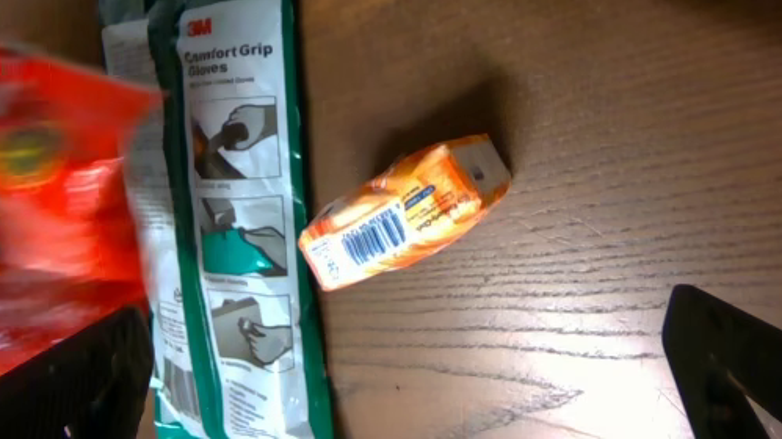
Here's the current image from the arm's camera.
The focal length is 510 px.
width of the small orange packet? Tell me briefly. Just about 3.3 centimeters.
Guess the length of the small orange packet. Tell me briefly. Probably 8.3 centimeters.
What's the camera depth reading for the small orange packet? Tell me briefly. Depth: 17.2 centimeters.
